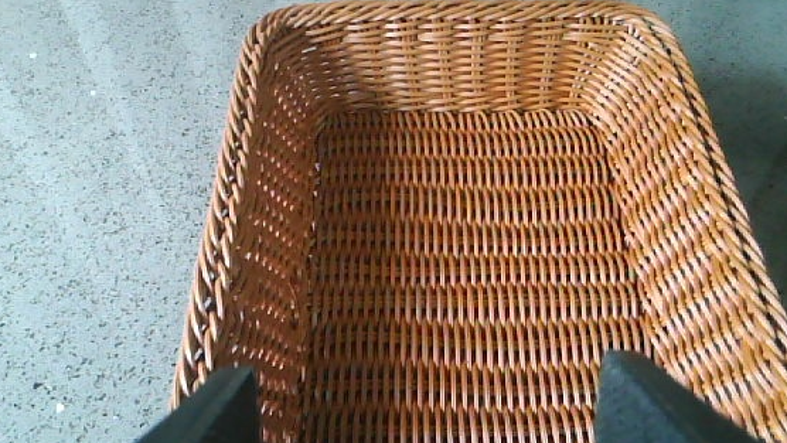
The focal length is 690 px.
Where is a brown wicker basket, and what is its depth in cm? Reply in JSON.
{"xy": [445, 14], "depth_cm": 40.3}
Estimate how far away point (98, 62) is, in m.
0.468
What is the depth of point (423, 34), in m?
0.410
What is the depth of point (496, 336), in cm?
34.1
